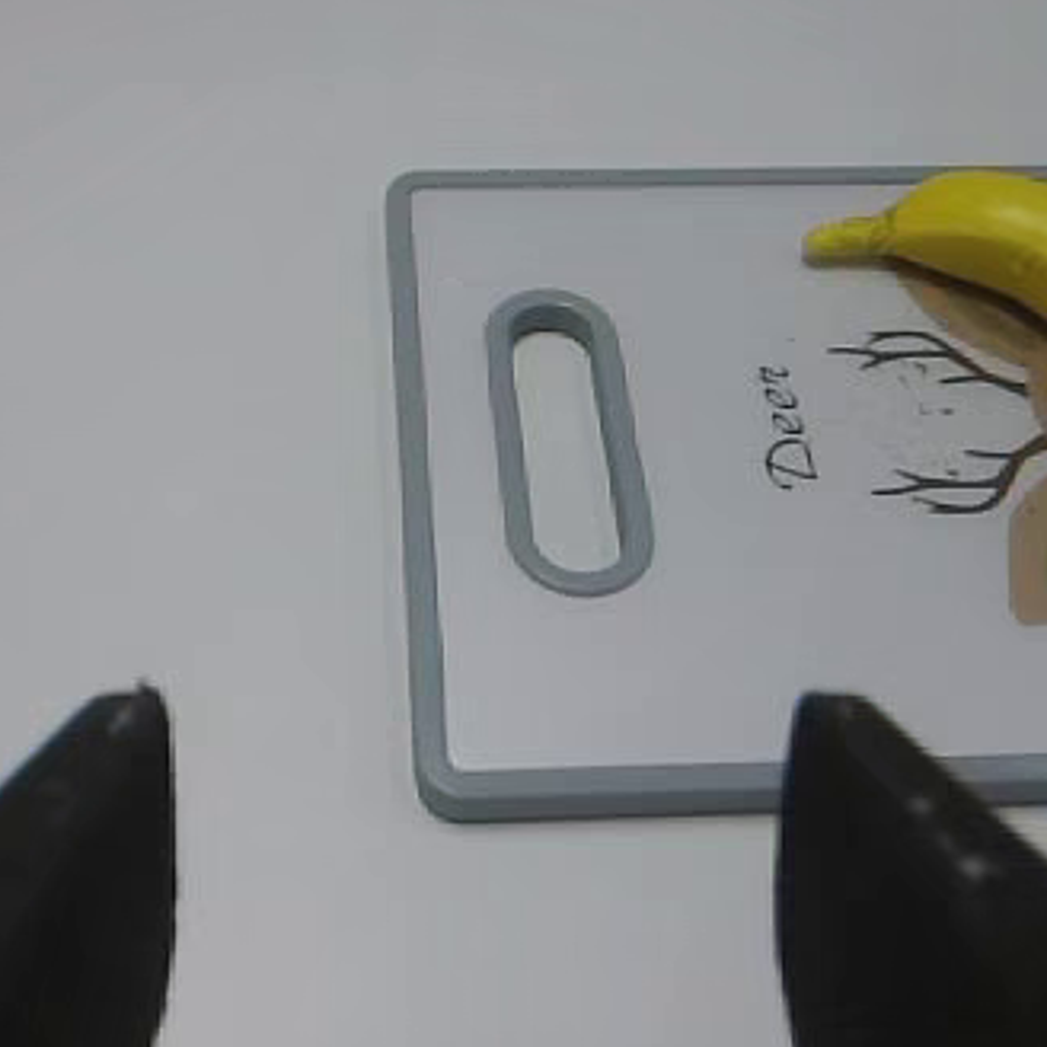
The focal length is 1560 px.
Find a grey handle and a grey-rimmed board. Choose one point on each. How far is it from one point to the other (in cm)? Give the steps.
Grey handle: pixel (525, 314), depth ≈ 48.4 cm
Grey-rimmed board: pixel (624, 694), depth ≈ 39.7 cm
Offset across the image ≈ 10.3 cm
Depth offset = 48.4 − 39.7 = 8.7 cm
Distance = √(offset across the image² + depth offset²) = √(10.3² + 8.7²) = 13.5 cm
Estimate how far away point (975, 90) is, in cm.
56.8
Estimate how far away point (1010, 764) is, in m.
0.387
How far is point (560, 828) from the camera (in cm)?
37.7
